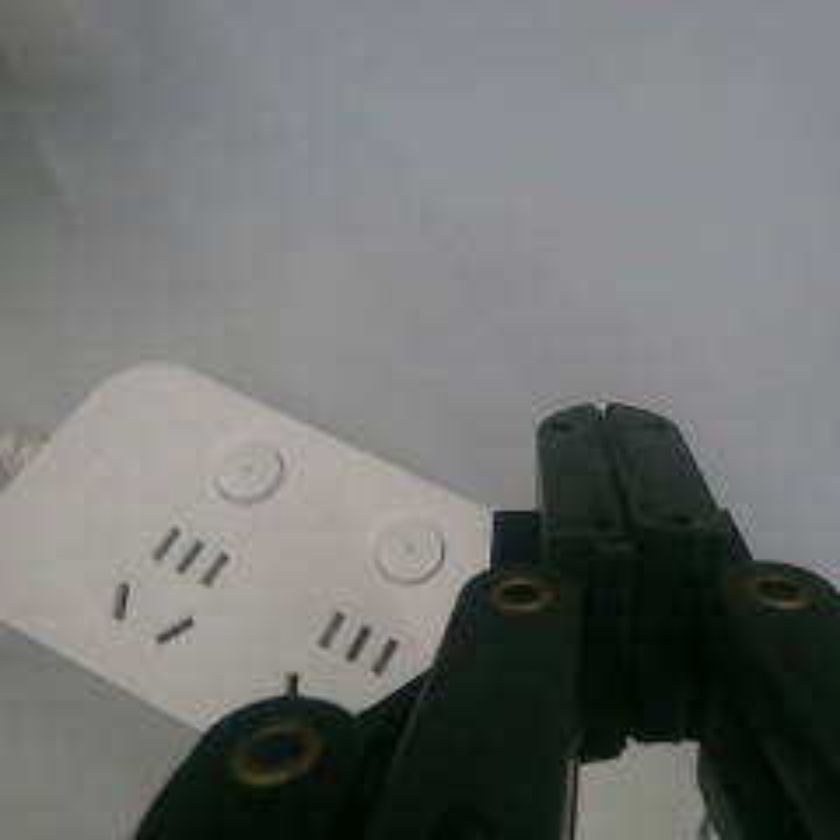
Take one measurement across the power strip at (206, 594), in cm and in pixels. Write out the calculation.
Physical size ~ 6.8 cm
Edges: (155, 704), (289, 419)
Size in the image = sqrt((289 - 155)**2 + (704 - 419)**2) = 315 px
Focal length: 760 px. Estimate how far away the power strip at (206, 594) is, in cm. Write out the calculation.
Depth = focal length * physical size / size in the image = 760 * 6.8 / 315 = 16.4 cm
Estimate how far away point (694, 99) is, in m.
0.30
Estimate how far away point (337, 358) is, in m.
0.23
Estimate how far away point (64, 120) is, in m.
0.27
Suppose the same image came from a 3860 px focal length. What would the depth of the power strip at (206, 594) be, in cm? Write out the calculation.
Depth = focal length * physical size / size in the image = 3860 * 6.8 / 315 = 83.3 cm
